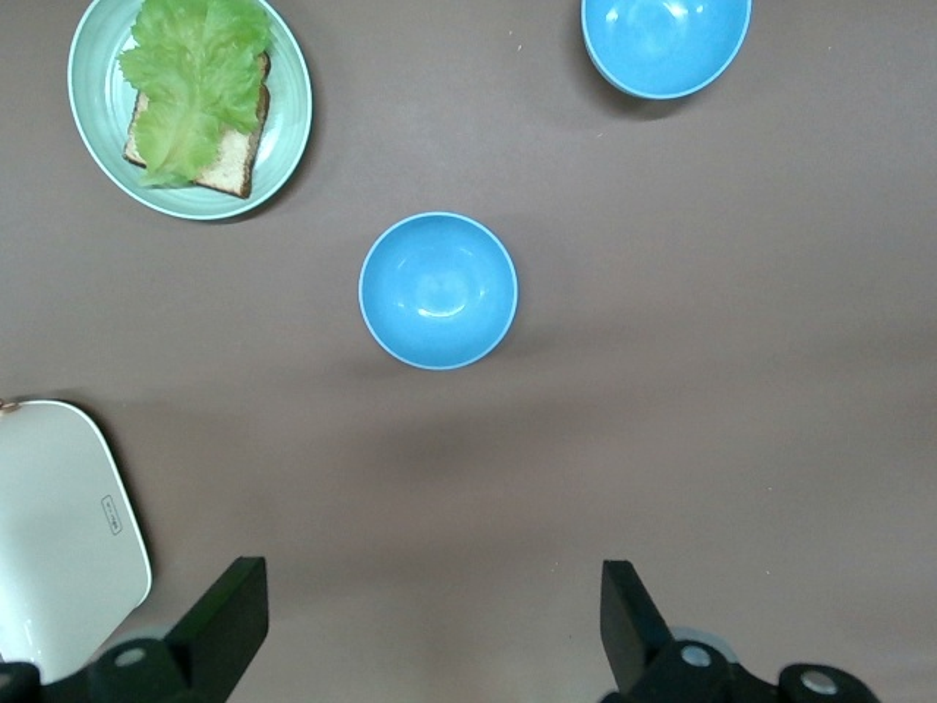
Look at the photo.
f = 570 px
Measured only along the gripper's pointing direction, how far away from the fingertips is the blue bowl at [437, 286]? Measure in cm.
36.1 cm
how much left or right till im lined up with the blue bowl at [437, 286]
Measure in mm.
Left 23 mm
